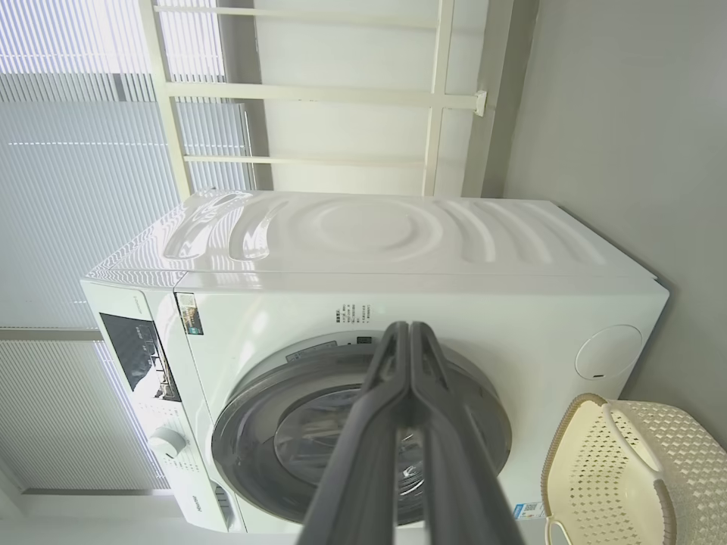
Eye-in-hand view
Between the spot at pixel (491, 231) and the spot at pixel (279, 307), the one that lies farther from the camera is the spot at pixel (491, 231).
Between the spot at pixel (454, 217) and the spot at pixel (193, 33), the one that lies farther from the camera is the spot at pixel (193, 33).
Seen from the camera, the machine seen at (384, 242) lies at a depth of 57 cm.
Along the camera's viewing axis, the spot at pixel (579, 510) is 57 cm out.
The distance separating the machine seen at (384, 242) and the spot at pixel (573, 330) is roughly 31 cm.
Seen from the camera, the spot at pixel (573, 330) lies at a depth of 52 cm.
